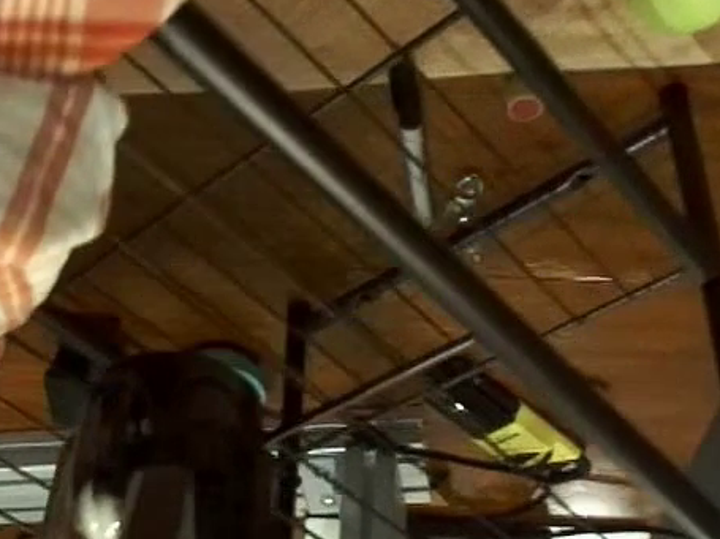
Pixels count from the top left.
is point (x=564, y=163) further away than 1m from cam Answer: no
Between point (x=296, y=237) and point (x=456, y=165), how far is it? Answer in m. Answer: 0.120m
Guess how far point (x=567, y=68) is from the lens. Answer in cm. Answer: 67.3cm
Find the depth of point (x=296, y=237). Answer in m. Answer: 0.767m
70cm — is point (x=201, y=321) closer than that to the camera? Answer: no
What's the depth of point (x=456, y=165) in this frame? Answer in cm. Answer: 71.4cm
